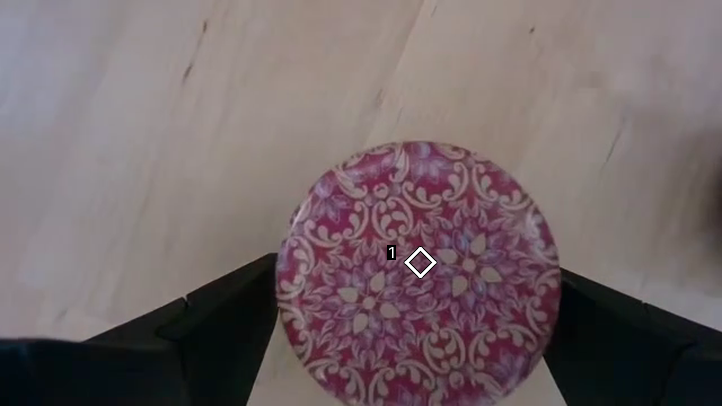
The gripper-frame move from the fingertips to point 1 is 2 millimetres to the right, 18 millimetres up and 28 millimetres back.
